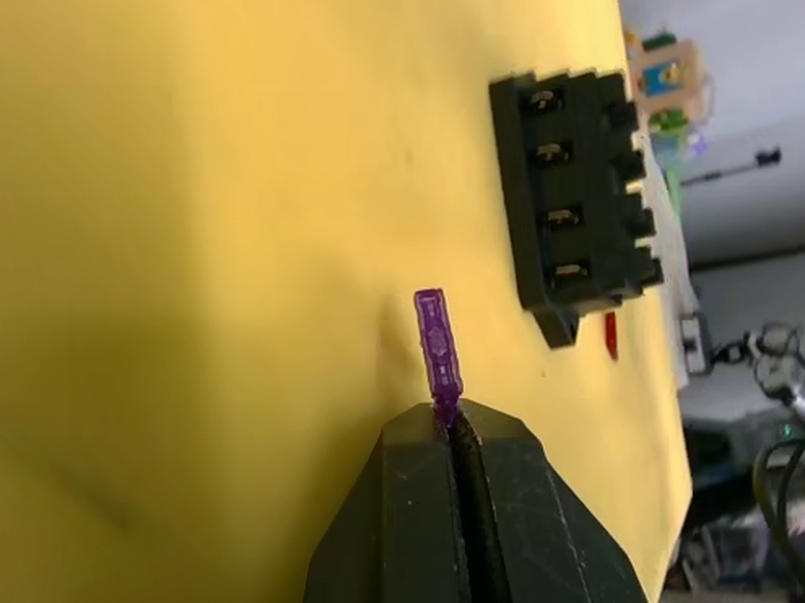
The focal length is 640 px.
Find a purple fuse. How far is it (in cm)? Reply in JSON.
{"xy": [438, 342], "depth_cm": 9.3}
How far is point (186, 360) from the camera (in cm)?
7.2
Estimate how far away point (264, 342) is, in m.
0.083
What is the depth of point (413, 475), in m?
0.071
